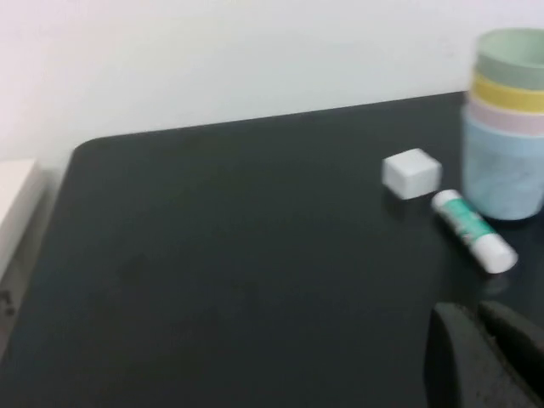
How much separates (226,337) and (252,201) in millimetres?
164

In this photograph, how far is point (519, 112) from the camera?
0.369m

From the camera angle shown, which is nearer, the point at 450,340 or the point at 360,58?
the point at 450,340

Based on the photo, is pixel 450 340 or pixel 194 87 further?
pixel 194 87

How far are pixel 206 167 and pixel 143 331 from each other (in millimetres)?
224

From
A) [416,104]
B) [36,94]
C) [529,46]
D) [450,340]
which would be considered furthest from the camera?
[416,104]

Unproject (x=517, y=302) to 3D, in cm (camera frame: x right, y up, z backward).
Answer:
(16.7, -6.4, -35.9)

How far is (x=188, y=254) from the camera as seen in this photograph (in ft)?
1.394

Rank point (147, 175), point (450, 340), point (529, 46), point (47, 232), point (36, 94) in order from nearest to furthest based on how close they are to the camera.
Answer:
point (450, 340) < point (529, 46) < point (47, 232) < point (147, 175) < point (36, 94)

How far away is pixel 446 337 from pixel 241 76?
539mm

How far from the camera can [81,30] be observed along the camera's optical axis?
54.8 cm

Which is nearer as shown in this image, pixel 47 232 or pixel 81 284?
pixel 81 284

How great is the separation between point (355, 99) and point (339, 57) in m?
0.060

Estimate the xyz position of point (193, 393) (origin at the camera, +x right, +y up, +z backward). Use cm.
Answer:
(-4.9, -11.2, -31.6)

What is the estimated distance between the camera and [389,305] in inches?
14.28

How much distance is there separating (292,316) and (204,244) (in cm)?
11.2

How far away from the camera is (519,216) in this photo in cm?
43.2

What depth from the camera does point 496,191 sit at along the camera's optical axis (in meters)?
0.420

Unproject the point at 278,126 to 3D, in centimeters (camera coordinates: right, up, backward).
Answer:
(0.5, 9.8, -60.8)

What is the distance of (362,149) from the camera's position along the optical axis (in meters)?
0.548

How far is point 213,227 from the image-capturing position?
453 millimetres

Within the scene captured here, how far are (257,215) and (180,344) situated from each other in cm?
15.1

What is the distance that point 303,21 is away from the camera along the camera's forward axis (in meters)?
0.579
